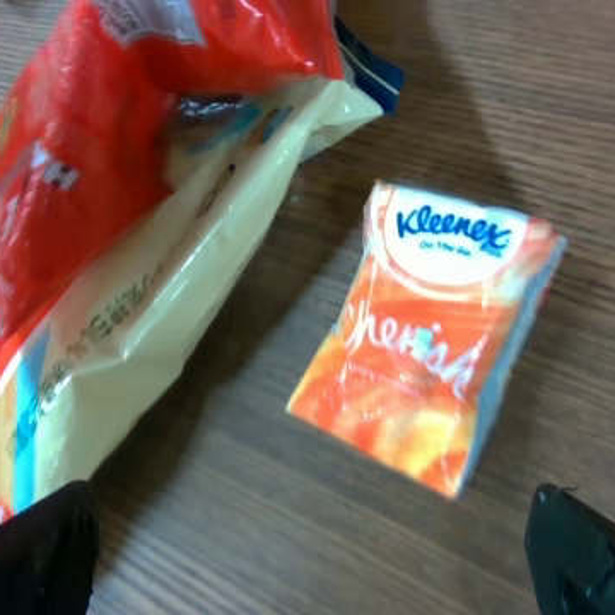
Before grasping the packet at (404, 383), should you move the gripper right? Return a boolean. true
Ignoring left-right and up-down, how far ahead of the fingers along the approach axis is the packet at (404, 383) in meters? about 0.049 meters
